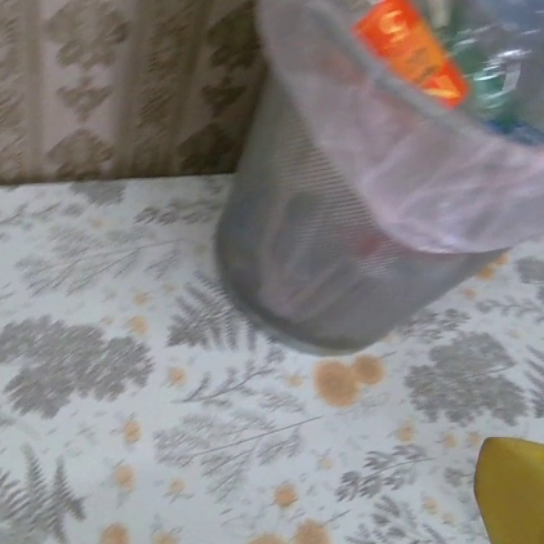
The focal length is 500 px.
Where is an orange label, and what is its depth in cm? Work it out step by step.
Location: (395, 31)
Edges: (375, 8), (464, 97)
Size in the image = √((464 - 375)² + (97 - 8)²) = 126 px
Real size ≈ 7.4 cm
Depth = focal length · real size / size in the image = 500 · 7.4 / 126 = 29.4 cm
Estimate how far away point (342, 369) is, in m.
0.487
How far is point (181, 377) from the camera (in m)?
0.440
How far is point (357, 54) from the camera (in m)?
0.249
